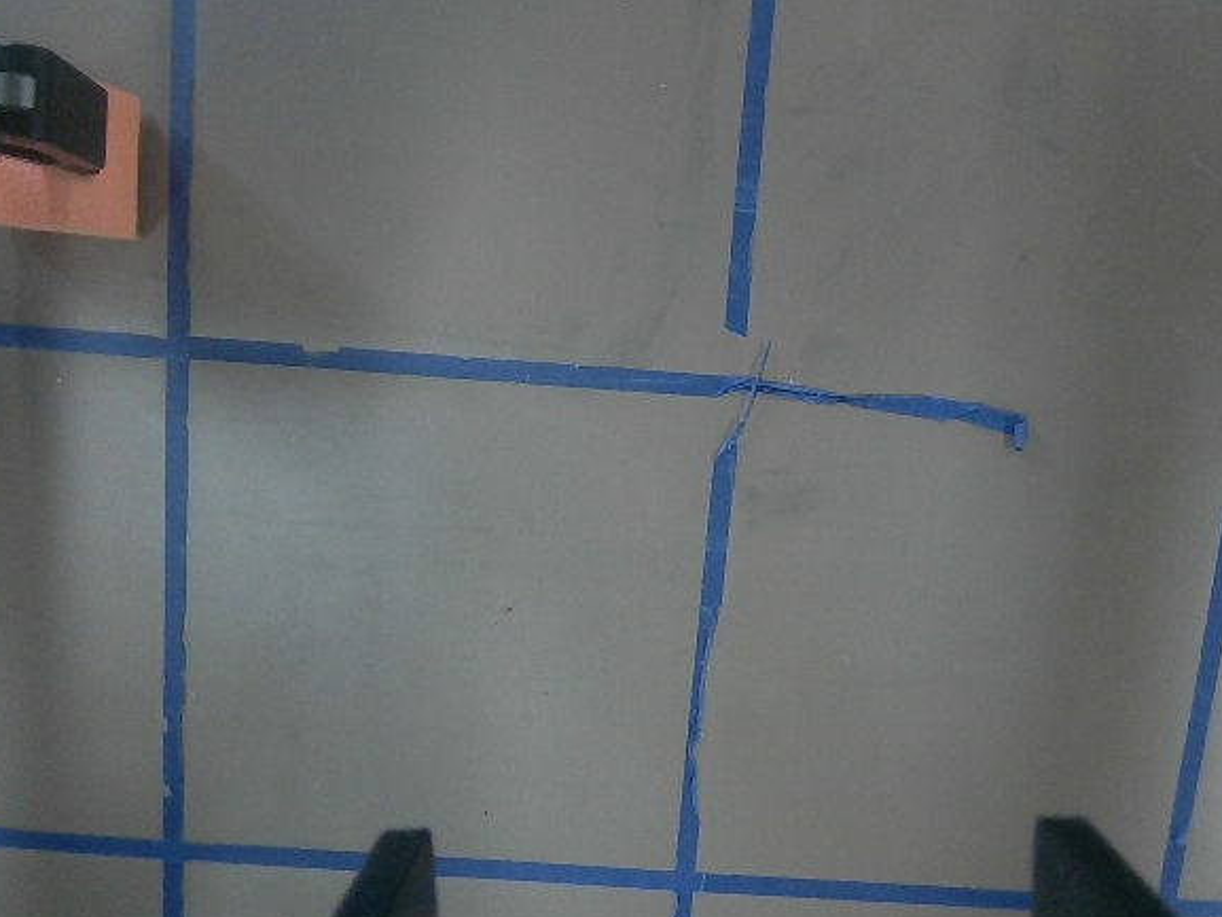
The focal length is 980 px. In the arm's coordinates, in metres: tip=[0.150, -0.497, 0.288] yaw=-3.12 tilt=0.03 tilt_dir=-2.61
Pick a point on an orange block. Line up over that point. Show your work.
Orange block: at (18, 193)
Spot straight below the gripper: (668, 564)
Offset right in the image ≈ -0.238 m
Offset up in the image ≈ 0.156 m
Image right, in the arm's axes = (cos(yaw), sin(yaw)) = (cos(-3.12), sin(-3.12)) = (-1.000, -0.022)
Image up, in the arm's axes = (-sin(yaw), cos(yaw)) = (0.022, -1.000)
Move = offset right · image right + offset up · image up = -0.238 · (-1.000, -0.022) + 0.156 · (0.022, -1.000) = (0.241, -0.151) m
New position = tip + move = (0.150, -0.497) + (0.241, -0.151) = (0.391, -0.648) m
Length of the move = √(0.241² + (-0.151)²) = 0.284 m
Lined up to begin with (within 0.02 m)? 0.284 ≥ 0.02, so no
